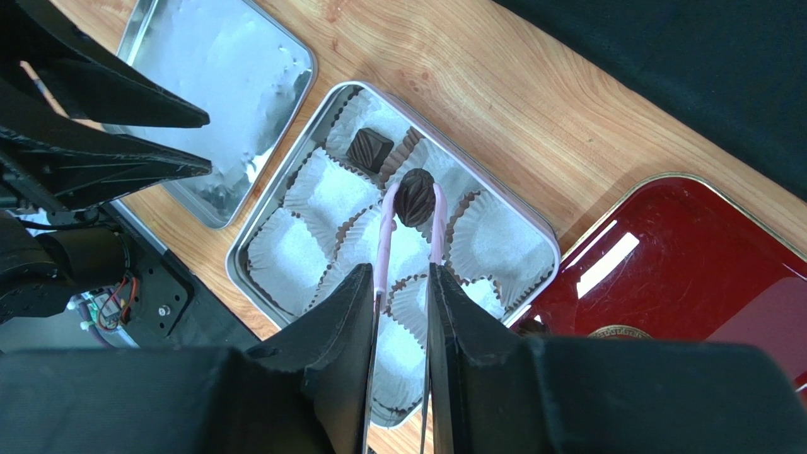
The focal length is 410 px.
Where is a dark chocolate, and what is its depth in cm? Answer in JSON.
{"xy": [371, 145], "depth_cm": 29.5}
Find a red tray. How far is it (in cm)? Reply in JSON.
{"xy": [679, 272], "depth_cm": 26.0}
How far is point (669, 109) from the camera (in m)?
0.246
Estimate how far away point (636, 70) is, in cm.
24.3
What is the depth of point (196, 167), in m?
0.246
